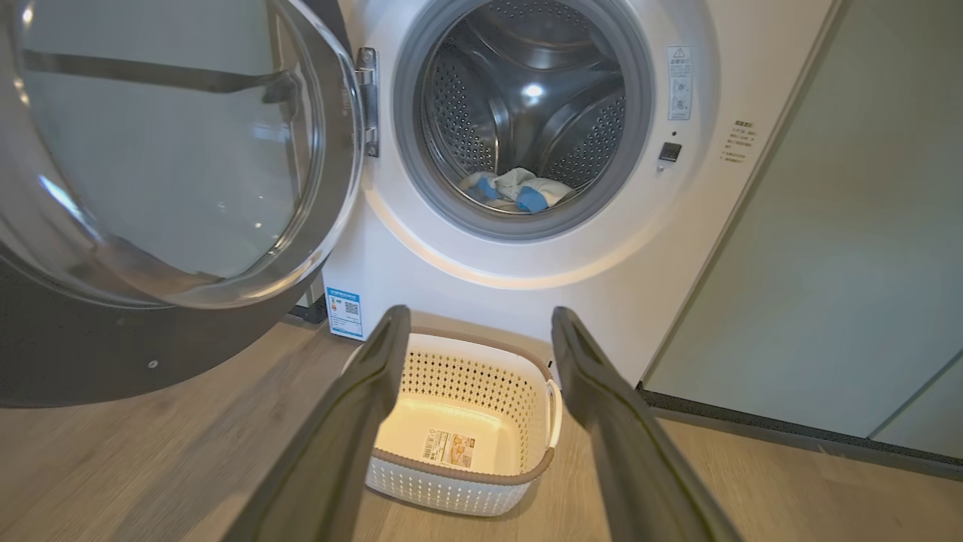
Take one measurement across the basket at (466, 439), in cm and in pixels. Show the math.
Real span ≈ 24.2 cm
Opposite edges: (446, 511), (493, 346)
Span in pixels = sqrt((493 - 446)^2 + (511 - 346)^2) = 172 px
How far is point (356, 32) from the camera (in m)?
0.46
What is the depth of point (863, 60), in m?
0.35
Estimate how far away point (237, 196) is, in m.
0.36
